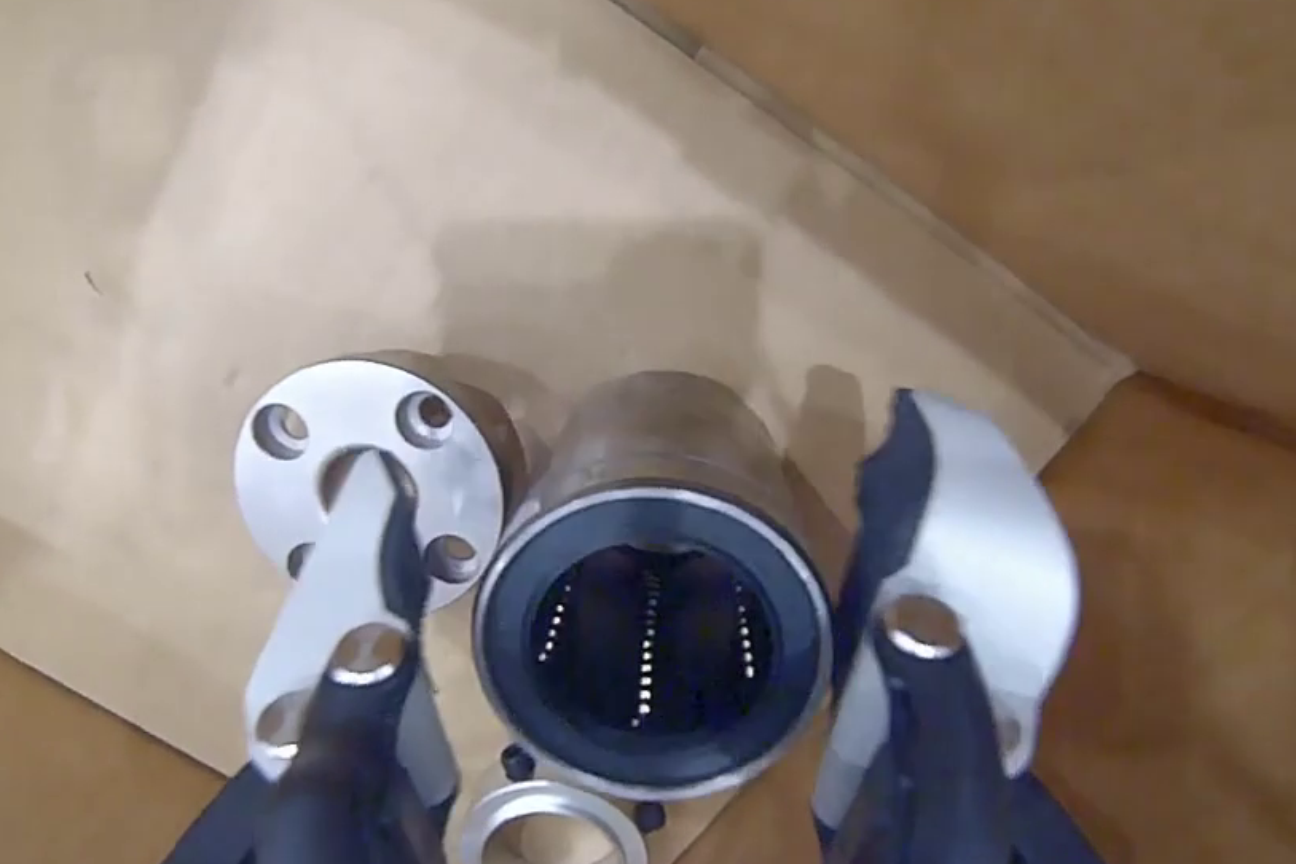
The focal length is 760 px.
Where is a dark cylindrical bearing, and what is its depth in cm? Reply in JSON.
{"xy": [654, 646], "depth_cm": 11.3}
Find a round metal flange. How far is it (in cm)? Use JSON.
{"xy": [306, 431], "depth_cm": 15.0}
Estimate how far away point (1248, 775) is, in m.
0.10
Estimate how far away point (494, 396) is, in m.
0.17
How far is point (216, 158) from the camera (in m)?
0.15
